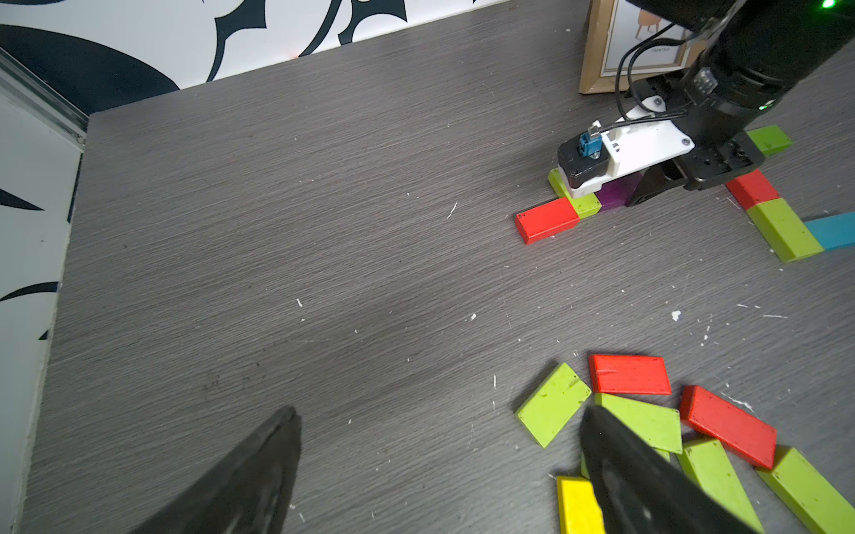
the red block at pixel <708, 412> fingertip range (millimetres) ... 266
the lime green block at pixel <779, 230> side relative to gripper (left/right) ... right
end effector to the lime green block at pixel <779, 230> axial (millimetres) ... 213
